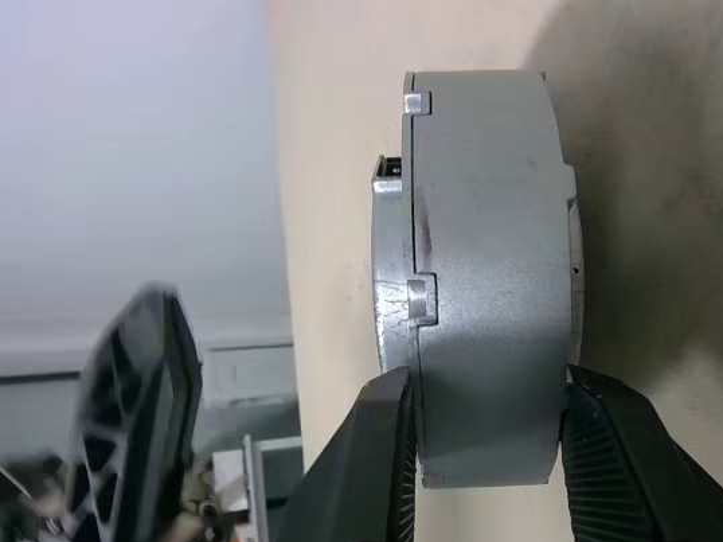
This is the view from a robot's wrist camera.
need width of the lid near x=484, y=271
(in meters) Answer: Somewhere near 0.035 meters.
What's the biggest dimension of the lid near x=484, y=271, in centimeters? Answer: Around 7.9 centimeters long.
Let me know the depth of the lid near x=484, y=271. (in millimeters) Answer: Maybe 85 millimeters.
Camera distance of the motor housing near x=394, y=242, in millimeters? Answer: Depth: 91 millimeters.
